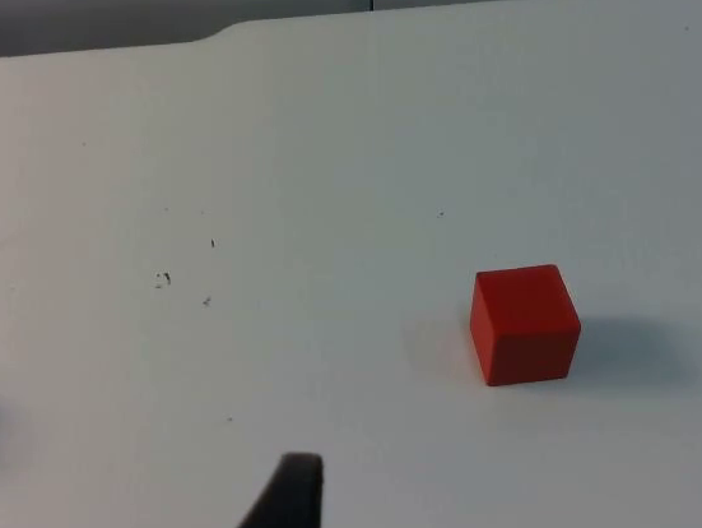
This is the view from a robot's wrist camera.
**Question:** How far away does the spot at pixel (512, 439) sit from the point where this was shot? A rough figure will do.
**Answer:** Approximately 435 mm.

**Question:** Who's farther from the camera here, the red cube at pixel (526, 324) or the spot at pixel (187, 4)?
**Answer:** The spot at pixel (187, 4) is the more distant one.

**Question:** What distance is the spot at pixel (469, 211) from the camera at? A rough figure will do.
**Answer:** It's 567 mm away.

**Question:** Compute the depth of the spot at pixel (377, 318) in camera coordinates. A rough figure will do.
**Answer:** Roughly 500 mm from the viewpoint.

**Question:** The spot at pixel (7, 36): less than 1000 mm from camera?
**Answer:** Yes

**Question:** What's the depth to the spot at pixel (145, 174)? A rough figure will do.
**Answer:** Depth: 607 mm.

